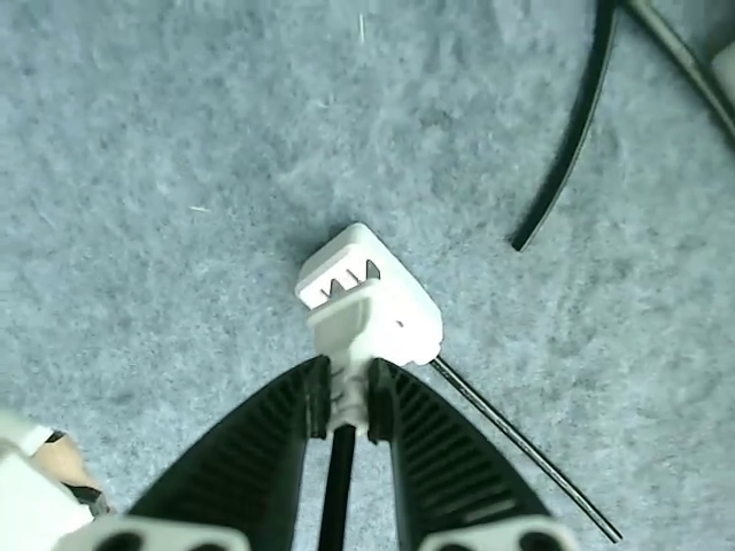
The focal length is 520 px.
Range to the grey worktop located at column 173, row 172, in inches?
6.9 inches

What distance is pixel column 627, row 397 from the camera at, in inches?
8.1 inches

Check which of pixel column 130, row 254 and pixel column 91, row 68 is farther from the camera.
pixel column 130, row 254

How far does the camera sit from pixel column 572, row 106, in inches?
6.3 inches

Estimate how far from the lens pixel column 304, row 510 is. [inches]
9.5 inches

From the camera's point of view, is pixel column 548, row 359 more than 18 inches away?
no

